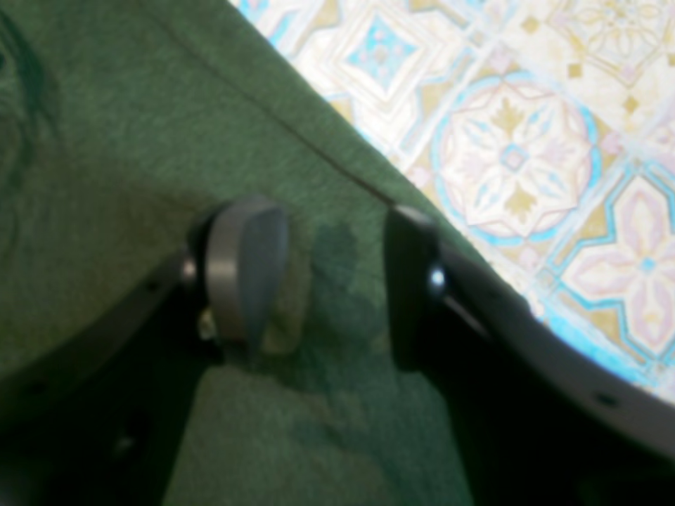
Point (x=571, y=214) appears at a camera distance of 8.3 inches.
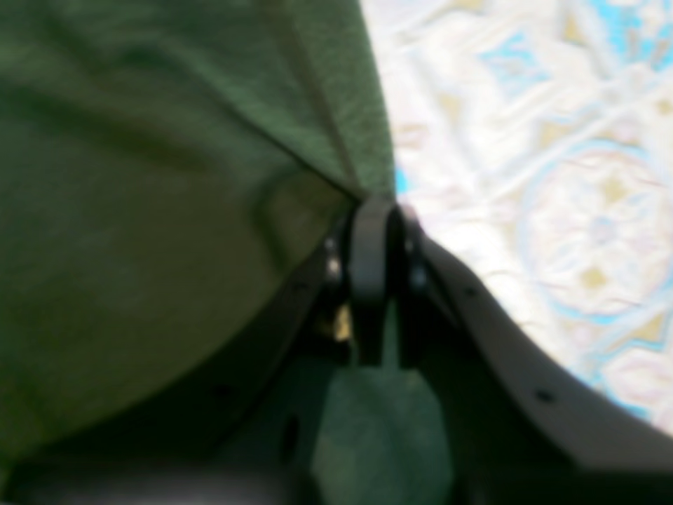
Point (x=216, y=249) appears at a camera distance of 6.3 inches.
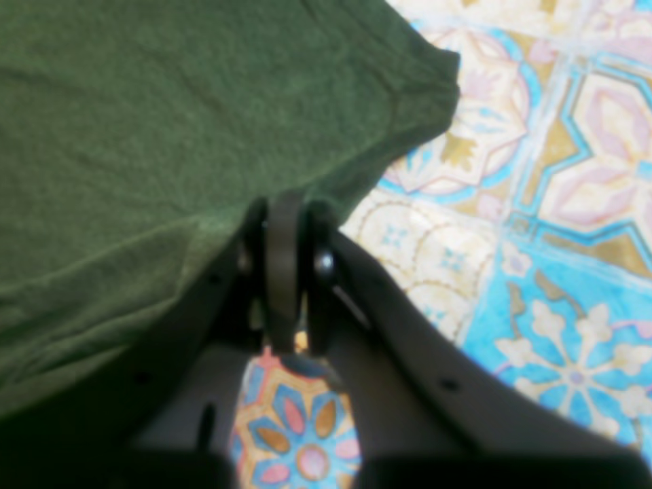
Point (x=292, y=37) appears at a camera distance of 7.9 inches.
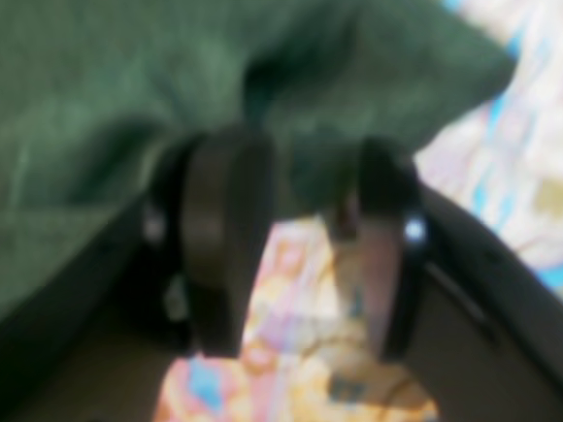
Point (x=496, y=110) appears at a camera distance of 5.9 inches.
